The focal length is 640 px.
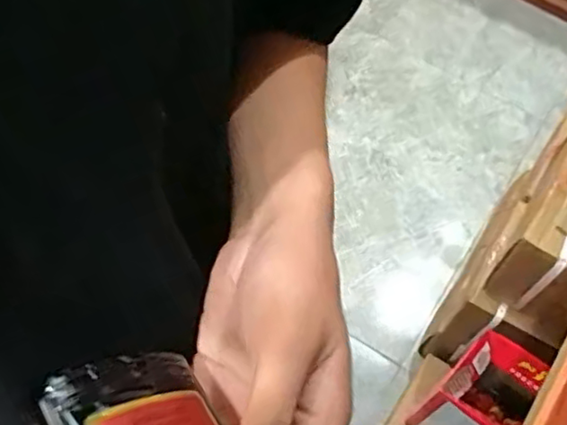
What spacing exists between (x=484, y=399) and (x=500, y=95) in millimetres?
1037

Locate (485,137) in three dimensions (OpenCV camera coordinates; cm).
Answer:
(55.2, -19.7, 176.1)

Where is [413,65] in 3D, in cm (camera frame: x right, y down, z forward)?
(37.1, -40.5, 186.6)

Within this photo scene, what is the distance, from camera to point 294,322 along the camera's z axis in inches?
9.72

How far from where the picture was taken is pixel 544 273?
2.998ft

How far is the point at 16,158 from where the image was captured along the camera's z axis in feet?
0.735

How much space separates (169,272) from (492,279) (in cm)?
88.0

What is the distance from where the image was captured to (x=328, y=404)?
249 mm

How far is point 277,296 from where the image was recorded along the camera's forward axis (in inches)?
9.99

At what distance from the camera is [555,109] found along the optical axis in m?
1.810

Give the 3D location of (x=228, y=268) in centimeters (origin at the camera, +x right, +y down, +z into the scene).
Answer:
(-2.4, 2.6, 29.5)

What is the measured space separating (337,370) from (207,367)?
0.220ft

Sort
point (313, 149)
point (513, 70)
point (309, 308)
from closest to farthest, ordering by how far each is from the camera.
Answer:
1. point (309, 308)
2. point (313, 149)
3. point (513, 70)

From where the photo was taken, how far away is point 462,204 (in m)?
1.667

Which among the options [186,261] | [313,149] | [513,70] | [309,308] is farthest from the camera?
[513,70]

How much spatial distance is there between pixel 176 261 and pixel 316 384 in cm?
8.7

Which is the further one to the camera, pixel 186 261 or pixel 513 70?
pixel 513 70

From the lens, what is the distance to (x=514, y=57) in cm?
190.3

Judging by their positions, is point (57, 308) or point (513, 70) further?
point (513, 70)

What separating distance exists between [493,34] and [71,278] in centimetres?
190.4

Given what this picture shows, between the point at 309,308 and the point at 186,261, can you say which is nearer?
the point at 309,308

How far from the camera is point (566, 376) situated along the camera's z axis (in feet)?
1.523

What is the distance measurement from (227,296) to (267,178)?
0.199 ft
